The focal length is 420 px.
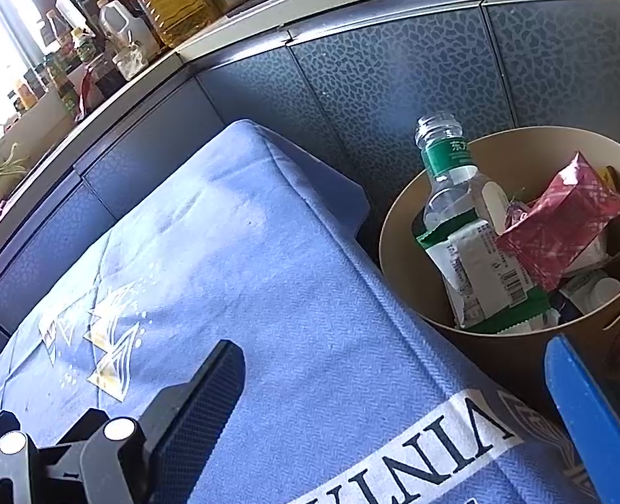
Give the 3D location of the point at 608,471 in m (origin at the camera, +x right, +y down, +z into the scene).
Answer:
(0.058, 0.047, 0.061)

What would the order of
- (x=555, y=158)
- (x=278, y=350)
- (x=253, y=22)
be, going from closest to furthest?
(x=278, y=350), (x=555, y=158), (x=253, y=22)

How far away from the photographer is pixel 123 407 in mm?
291

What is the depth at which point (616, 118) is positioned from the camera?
0.379 m

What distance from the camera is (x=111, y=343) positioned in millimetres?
349

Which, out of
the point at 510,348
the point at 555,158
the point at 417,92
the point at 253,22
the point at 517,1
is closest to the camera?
the point at 510,348

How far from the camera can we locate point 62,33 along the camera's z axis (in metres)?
1.103

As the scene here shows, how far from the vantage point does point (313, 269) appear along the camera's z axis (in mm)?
265

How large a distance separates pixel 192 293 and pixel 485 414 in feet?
0.760

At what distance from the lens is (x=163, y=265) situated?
376mm

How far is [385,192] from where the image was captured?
2.712 feet

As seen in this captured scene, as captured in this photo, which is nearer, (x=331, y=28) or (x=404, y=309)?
(x=404, y=309)

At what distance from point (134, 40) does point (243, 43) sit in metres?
0.516

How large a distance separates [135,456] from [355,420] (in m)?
0.140

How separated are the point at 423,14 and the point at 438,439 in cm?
49.2

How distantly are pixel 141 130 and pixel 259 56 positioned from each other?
34.9 cm

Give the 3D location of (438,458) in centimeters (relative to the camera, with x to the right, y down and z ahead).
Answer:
(5.2, 9.0, 16.0)

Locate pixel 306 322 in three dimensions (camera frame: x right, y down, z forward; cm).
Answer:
(-0.2, 4.0, 24.2)

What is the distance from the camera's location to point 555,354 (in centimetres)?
9.7

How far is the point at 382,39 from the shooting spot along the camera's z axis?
21.10 inches

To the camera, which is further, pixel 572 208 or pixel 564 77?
pixel 564 77

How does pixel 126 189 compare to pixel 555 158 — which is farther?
pixel 126 189

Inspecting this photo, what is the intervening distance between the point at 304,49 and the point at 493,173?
17.56 inches
